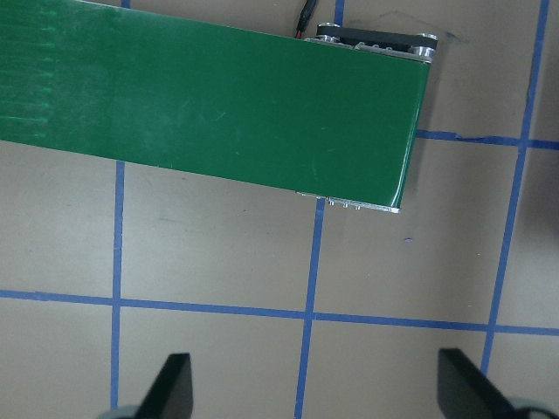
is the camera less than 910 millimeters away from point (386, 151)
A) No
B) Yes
B
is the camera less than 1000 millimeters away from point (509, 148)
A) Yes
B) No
A
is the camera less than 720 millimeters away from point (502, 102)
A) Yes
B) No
A
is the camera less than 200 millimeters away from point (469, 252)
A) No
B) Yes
A
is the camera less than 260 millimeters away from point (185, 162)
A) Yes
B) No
B
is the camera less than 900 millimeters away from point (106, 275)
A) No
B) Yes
B
